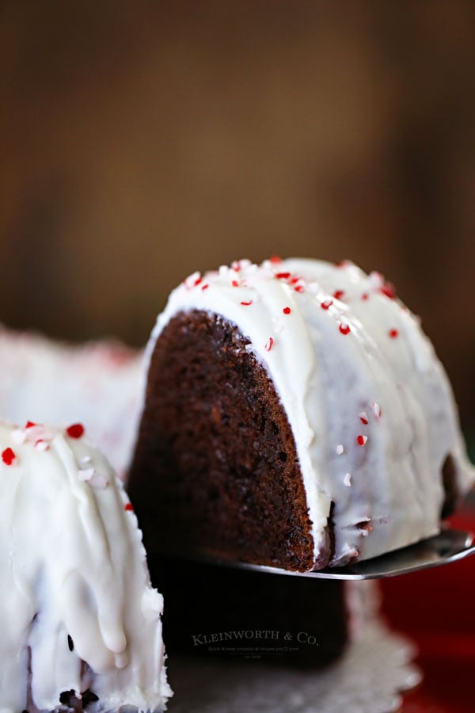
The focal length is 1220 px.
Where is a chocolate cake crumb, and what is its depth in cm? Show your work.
Pixel: (217, 451)
Opposite edges: (179, 313), (248, 560)
Apparent size = √((248 − 179)² + (560 − 313)²) = 256 px
Physical size ≈ 8.0 cm
Depth = focal length × physical size ÷ apparent size = 1220 × 8.0 ÷ 256 = 38.1 cm
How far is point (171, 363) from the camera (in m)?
0.394
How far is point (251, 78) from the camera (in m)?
0.493
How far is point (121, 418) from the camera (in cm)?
47.7
